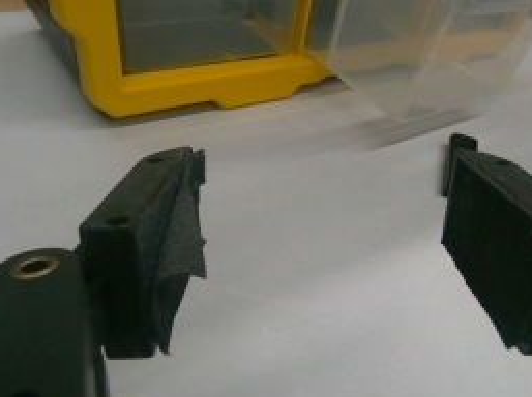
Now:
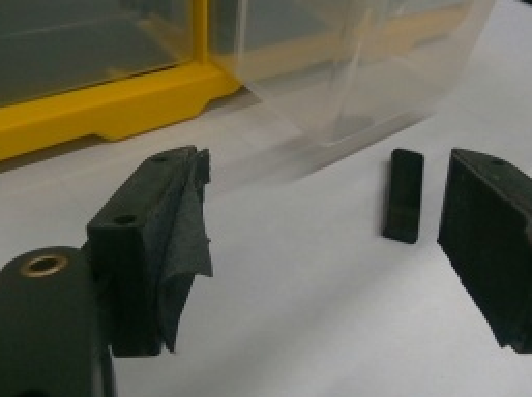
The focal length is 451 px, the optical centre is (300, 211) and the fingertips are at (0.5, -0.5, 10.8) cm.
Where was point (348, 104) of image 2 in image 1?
[419, 96]
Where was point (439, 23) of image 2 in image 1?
[492, 43]
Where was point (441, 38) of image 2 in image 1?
[492, 56]
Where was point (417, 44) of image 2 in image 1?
[472, 57]
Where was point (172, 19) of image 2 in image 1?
[275, 19]
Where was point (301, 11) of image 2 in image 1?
[376, 23]
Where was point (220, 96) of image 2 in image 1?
[309, 83]
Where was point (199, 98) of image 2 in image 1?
[292, 82]
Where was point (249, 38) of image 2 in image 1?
[341, 35]
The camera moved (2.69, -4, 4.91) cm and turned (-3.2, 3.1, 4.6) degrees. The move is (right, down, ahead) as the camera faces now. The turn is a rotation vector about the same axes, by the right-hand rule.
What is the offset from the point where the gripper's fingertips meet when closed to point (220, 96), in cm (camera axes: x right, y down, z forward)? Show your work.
Same point in image 1: (309, 83)
Lens distortion: small
With the camera's turn undone = (309, 83) rotated by (3.2, -3.1, -4.6) degrees = (273, 56)
Shift in x = 273 − 220 = 53 px
Pixels from centre = 273 − 300 = -27 px
Depth = (focal length × move right − pixels from centre × move ahead) / shift = (451 × 2.69 − (-27) × 4.91) / 53 = (1213.19 − (-132.57)) / 53 = 1345.76 / 53 = 25.4 cm
Right of the camera = (x − centre x) × depth / focal length = (220 − 300) × 25.4 / 451 = -4.5 cm
Down from the camera = (y − centre y) × depth / focal length = (96 − 211) × 25.4 / 451 = -6.5 cm
Offset = (right, down, depth) − fingertips = (-4.5, -6.5, 25.4) − (0.5, -0.5, 10.8) = (-5.0, -6.0, 14.6) cm
Between the fingers? no
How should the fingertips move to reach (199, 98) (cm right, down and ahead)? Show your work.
Same point in image 1: (292, 82)
Lens distortion: small
With the camera's turn undone = (292, 82) rotated by (3.2, -3.1, -4.6) degrees = (256, 56)
Shift in x = 256 − 199 = 57 px
Pixels from centre = 256 − 300 = -44 px
Depth = (focal length × move right − pixels from centre × move ahead) / shift = (451 × 2.69 − (-44) × 4.91) / 57 = (1213.19 − (-216.04)) / 57 = 1429.23 / 57 = 25.1 cm
Right of the camera = (x − centre x) × depth / focal length = (199 − 300) × 25.1 / 451 = -5.6 cm
Down from the camera = (y − centre y) × depth / focal length = (98 − 211) × 25.1 / 451 = -6.3 cm
Offset = (right, down, depth) − fingertips = (-5.6, -6.3, 25.1) − (0.5, -0.5, 10.8) = (-6.1, -5.8, 14.3) cm
Between the fingers? no
